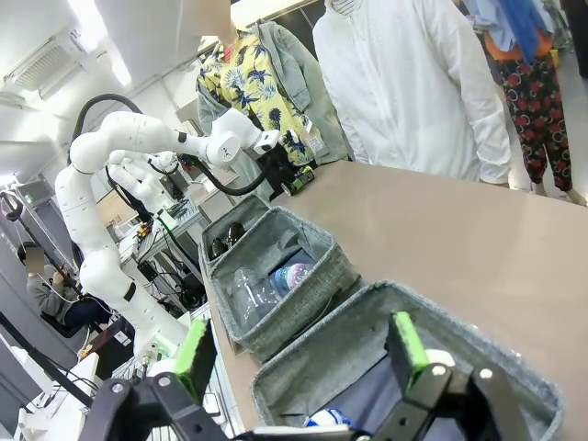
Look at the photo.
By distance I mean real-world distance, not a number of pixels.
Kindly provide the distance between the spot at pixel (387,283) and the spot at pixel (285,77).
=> 1.021m
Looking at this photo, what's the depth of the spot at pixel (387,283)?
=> 0.391m
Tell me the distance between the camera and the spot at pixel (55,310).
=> 2.659m
